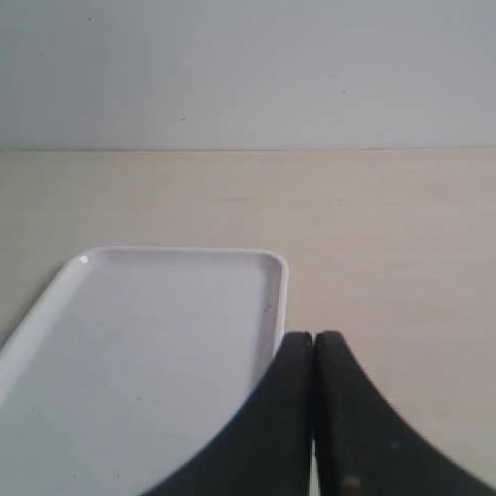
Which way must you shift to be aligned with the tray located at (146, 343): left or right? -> left
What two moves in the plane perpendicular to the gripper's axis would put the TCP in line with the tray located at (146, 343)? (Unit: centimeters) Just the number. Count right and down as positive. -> [-12.0, 14.0]
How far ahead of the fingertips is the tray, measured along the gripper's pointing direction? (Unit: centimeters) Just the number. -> 22.7
